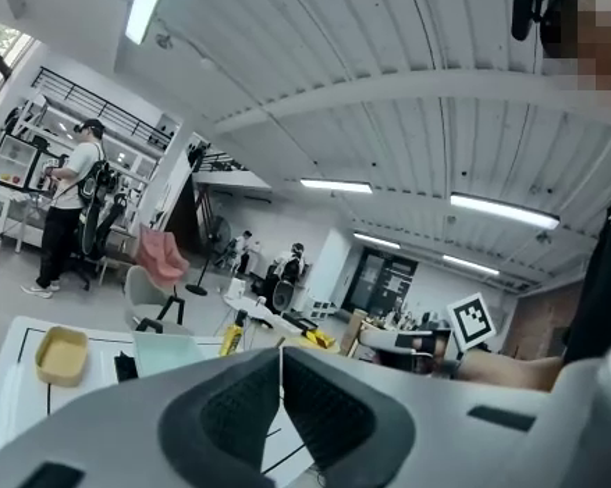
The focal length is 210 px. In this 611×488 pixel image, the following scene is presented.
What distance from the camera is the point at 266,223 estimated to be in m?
5.318

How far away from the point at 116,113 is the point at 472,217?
10.132 metres

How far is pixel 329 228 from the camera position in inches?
193.21

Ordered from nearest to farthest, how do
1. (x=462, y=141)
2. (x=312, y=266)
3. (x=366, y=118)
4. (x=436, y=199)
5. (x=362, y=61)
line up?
(x=362, y=61) → (x=462, y=141) → (x=366, y=118) → (x=436, y=199) → (x=312, y=266)

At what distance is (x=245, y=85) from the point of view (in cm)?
207.1

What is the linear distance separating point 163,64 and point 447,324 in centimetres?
354.1

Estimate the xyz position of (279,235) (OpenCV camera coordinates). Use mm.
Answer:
(-650, -209, 5150)

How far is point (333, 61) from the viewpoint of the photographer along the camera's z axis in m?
1.480

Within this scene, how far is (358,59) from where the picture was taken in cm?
137.9

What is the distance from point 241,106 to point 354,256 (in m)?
4.312

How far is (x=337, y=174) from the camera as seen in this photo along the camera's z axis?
3.562 m

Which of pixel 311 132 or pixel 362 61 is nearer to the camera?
pixel 362 61

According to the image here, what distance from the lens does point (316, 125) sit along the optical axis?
249.5cm

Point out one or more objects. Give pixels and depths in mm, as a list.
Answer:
- pan [164,352]: 389 mm

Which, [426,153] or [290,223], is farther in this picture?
[290,223]

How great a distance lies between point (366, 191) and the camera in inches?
109.19

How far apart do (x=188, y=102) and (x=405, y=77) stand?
309.7 centimetres

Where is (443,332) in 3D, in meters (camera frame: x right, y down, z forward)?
(0.190, 0.119, 0.252)
